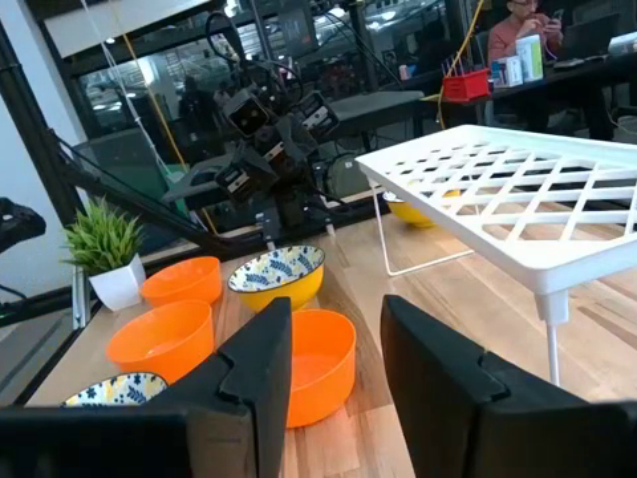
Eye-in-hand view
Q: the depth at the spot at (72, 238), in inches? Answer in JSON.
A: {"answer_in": 25.2}
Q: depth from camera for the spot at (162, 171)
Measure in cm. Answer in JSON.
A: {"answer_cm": 290.3}
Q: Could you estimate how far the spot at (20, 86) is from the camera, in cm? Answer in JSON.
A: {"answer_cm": 63.4}
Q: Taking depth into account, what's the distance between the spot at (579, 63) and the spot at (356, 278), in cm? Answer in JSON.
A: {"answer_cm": 199.7}
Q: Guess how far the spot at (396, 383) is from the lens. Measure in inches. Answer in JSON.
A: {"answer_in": 3.6}
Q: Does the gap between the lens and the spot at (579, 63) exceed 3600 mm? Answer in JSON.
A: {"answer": false}
